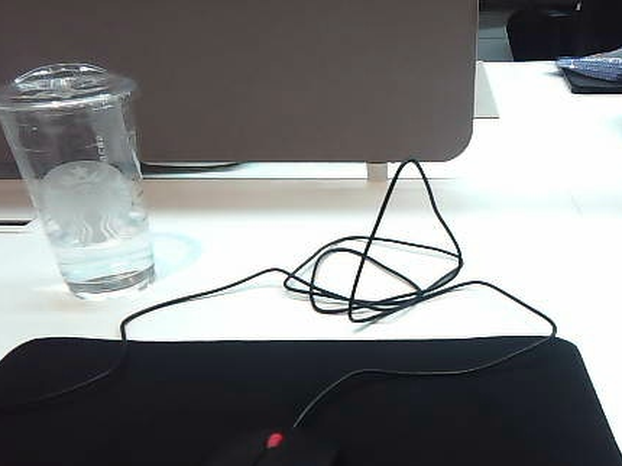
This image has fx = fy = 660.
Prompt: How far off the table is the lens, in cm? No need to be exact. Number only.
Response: 23

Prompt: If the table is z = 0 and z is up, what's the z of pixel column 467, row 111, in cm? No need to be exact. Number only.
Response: 8

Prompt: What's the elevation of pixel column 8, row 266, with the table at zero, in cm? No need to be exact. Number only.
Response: 0

